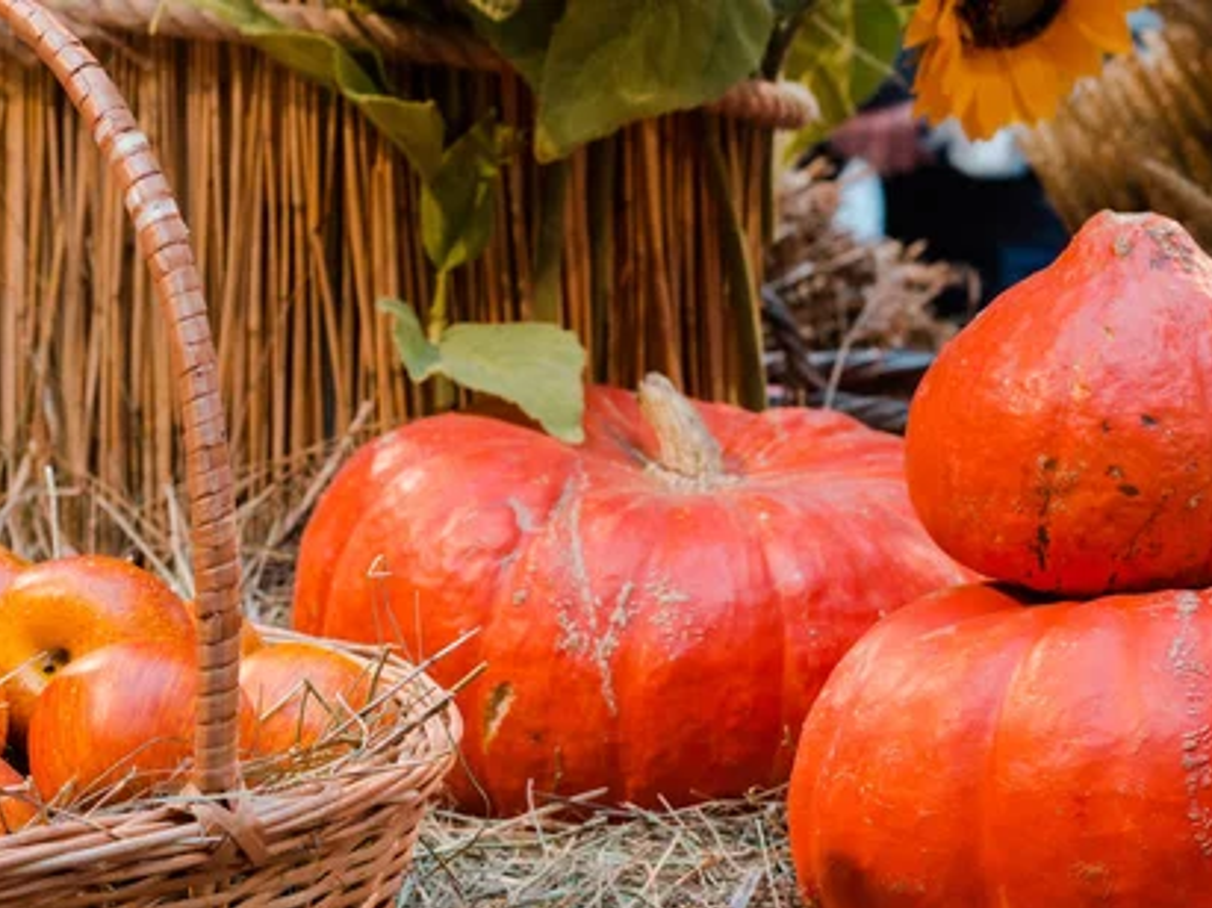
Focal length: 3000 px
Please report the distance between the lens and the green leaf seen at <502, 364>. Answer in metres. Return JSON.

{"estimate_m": 1.63}

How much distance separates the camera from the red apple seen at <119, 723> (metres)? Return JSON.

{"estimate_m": 1.19}

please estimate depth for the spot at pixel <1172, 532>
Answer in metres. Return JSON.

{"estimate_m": 1.29}

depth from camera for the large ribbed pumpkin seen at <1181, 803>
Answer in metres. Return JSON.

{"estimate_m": 1.24}

